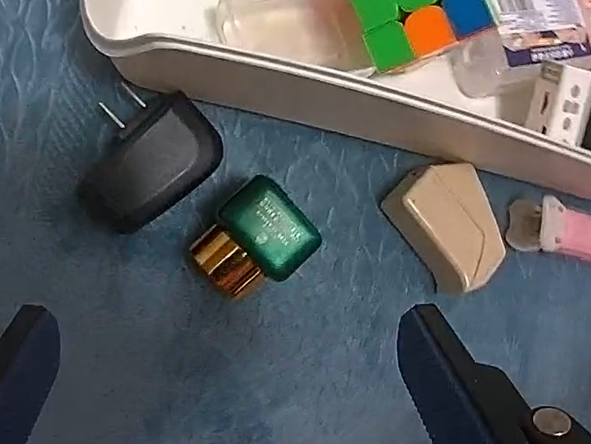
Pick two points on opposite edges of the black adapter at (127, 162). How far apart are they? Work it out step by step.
True span ≈ 6.0 cm
Opposite edges: (81, 202), (195, 105)
Span in the image = sqrt((195 - 81)^2 + (202 - 105)^2) = 150 px
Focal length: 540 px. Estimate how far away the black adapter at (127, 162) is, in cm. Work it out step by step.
Depth = focal length * true span / span in the image = 540 * 6.0 / 150 = 21.6 cm
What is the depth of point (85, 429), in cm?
21.5
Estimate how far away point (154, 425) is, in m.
0.220
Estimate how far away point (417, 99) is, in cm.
16.9
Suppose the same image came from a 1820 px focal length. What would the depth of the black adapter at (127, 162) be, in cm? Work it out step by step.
Depth = focal length * true span / span in the image = 1820 * 6.0 / 150 = 72.8 cm
